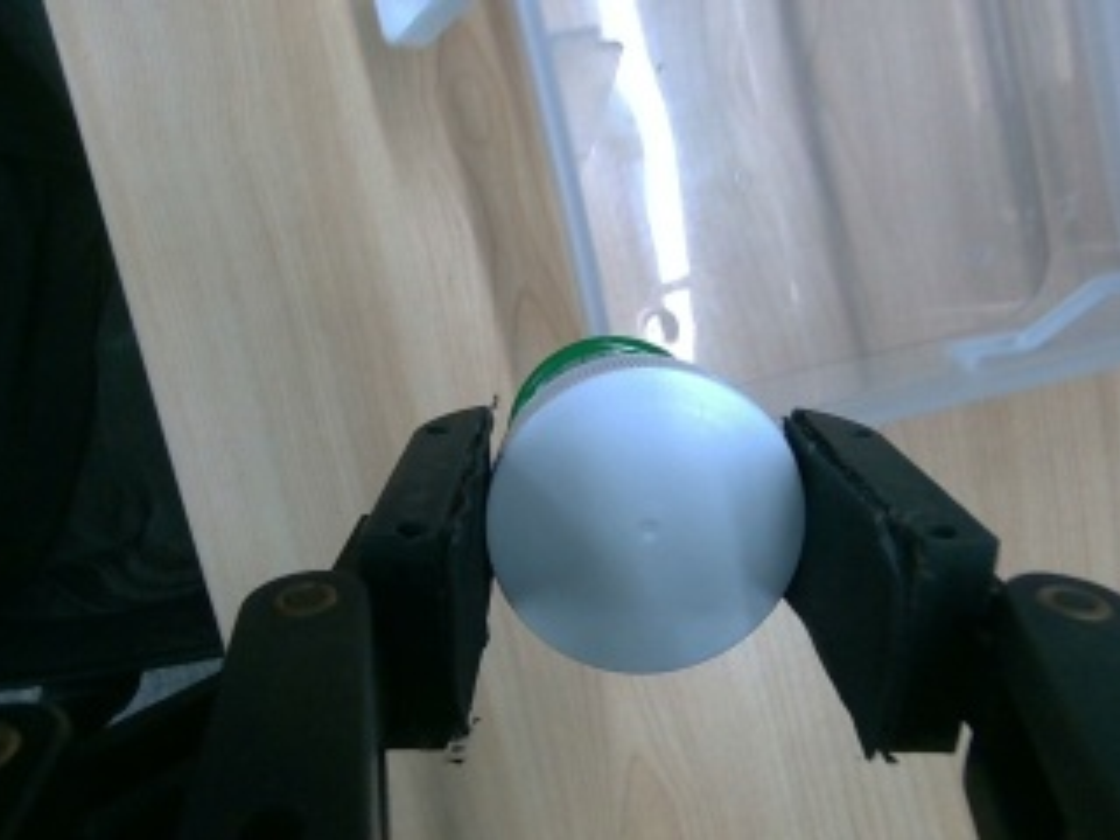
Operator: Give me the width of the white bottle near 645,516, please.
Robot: 0.038 meters, roughly.
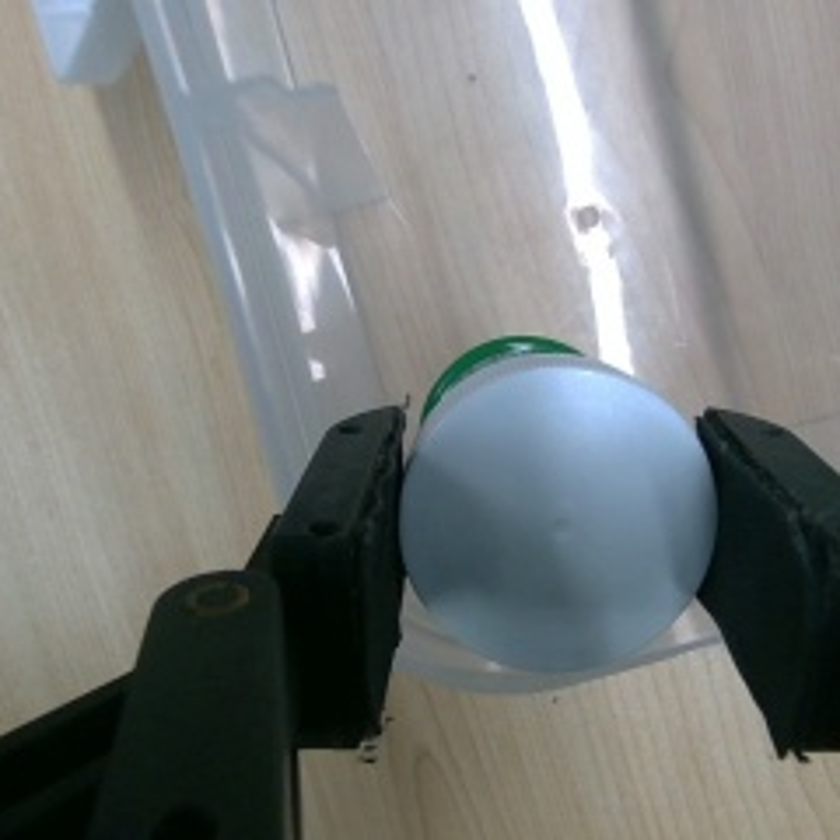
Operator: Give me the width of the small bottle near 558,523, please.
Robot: 0.038 meters, roughly.
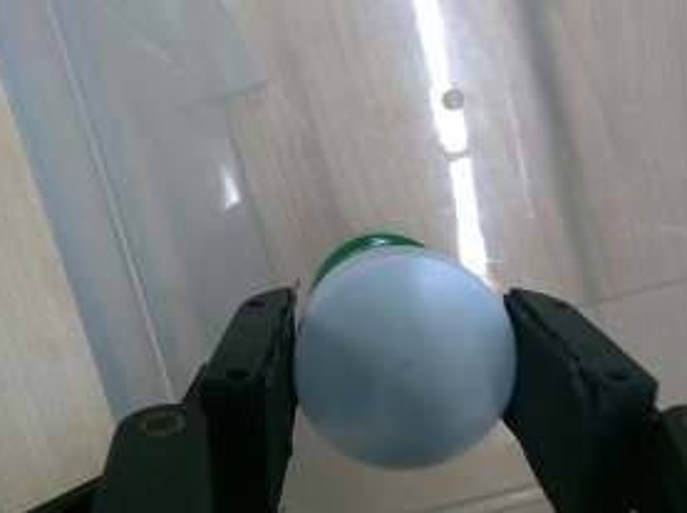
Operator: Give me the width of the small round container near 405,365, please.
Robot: 0.038 meters, roughly.
